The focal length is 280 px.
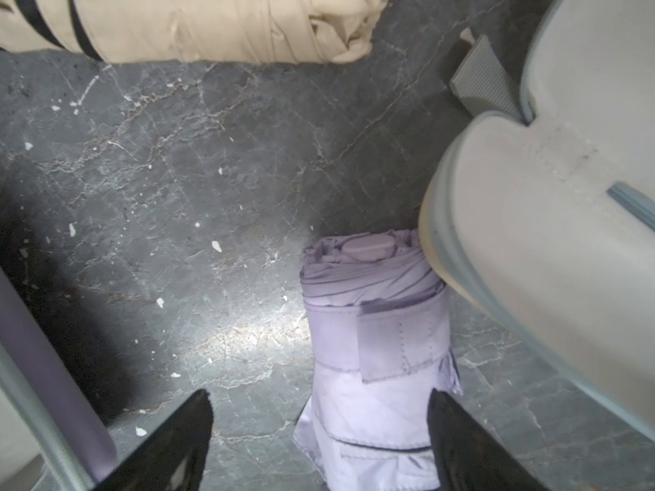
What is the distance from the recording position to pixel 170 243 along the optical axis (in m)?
0.15

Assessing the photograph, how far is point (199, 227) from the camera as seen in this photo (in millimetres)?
151

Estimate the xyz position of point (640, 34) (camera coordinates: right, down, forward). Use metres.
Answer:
(0.129, -0.081, 0.115)

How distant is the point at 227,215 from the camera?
14.8cm

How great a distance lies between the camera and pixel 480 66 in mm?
120

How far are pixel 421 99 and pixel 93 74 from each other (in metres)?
0.16

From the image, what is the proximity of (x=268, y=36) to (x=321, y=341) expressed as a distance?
111 mm

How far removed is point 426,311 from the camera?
11.8 centimetres

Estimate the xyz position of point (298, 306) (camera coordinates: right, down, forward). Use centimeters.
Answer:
(-1.7, 3.3, 15.8)

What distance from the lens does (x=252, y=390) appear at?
0.17 metres

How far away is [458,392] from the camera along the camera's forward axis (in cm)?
13.5

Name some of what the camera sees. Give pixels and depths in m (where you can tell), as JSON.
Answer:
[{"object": "umbrella", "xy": [374, 330], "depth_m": 0.117}, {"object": "open cream sleeve", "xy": [583, 254]}]

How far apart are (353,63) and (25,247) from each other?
0.21m

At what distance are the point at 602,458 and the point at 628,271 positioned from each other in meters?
0.12

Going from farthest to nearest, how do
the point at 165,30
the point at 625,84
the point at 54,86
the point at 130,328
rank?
1. the point at 130,328
2. the point at 54,86
3. the point at 625,84
4. the point at 165,30

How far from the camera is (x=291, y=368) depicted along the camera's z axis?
169mm

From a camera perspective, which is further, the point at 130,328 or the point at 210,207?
the point at 130,328
